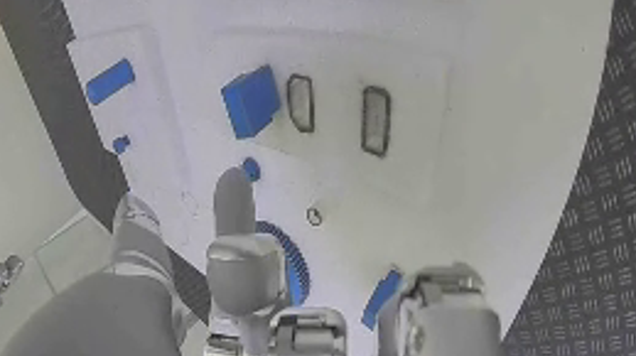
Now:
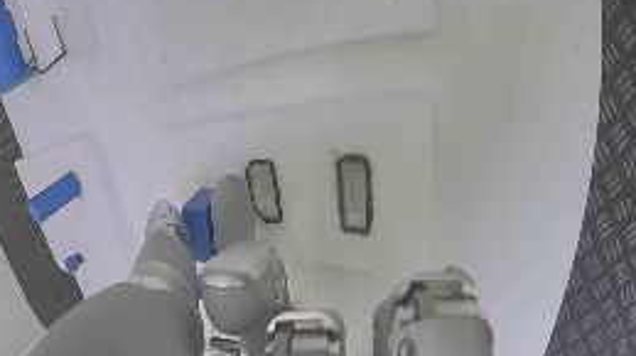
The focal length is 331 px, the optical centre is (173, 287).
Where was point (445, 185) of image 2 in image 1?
[454, 132]
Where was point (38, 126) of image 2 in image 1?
[94, 13]
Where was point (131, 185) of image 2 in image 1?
[182, 77]
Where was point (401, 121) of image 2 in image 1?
[421, 69]
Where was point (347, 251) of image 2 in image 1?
[365, 168]
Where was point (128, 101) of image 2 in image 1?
[186, 3]
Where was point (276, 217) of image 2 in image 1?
[309, 127]
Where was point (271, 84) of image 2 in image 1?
[315, 12]
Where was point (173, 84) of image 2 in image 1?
out of view
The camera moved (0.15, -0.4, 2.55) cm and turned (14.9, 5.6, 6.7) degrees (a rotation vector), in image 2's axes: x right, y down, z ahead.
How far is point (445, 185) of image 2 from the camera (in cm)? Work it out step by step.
Same point in image 1: (454, 132)
Lens distortion: too large to triangulate
Estimated depth: about 8.0 cm
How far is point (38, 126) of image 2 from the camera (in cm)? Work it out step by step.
Same point in image 1: (94, 13)
Lens distortion: too large to triangulate
Estimated depth: about 24.9 cm
